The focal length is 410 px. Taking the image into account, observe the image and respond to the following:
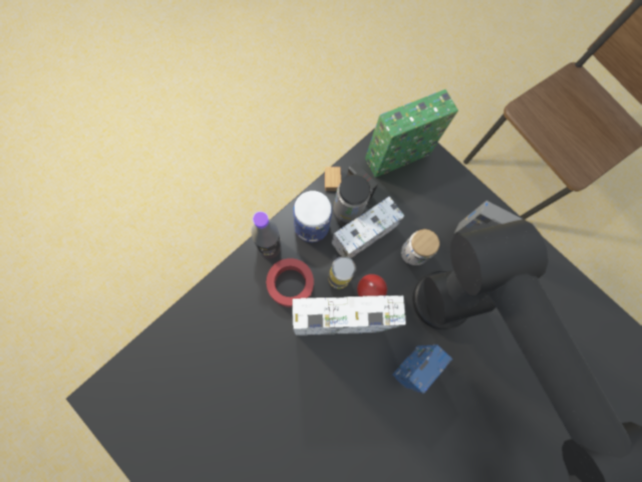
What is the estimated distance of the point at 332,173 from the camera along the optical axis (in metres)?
1.076

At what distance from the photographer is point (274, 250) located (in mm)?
977

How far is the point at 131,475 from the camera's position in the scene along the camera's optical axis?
35.39 inches

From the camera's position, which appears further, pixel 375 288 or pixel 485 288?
pixel 375 288

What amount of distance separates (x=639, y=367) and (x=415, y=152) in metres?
0.760

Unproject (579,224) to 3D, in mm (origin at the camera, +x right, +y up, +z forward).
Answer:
(1260, 81, 2007)

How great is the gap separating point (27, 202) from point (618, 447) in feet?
7.504

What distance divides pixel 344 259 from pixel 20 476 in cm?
168.6

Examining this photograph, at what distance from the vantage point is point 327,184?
1067 millimetres

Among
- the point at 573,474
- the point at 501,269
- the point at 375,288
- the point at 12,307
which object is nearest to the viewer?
the point at 501,269

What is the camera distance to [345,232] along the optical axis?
966 mm

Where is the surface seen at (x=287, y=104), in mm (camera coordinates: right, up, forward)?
(-172, 696, 2107)

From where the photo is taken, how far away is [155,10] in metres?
2.220

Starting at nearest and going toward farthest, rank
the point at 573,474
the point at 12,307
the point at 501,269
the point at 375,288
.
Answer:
1. the point at 501,269
2. the point at 573,474
3. the point at 375,288
4. the point at 12,307

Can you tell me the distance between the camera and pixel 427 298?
3.068 ft

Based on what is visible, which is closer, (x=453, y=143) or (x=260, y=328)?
(x=260, y=328)

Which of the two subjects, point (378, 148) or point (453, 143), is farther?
point (453, 143)

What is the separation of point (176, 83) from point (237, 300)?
1553 millimetres

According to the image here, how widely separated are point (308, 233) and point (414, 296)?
301 millimetres

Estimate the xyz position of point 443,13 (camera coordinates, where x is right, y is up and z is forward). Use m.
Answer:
(0.687, 1.270, 2.299)

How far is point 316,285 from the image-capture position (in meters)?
1.024

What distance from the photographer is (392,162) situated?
1053 millimetres

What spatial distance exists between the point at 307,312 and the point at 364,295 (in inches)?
10.85
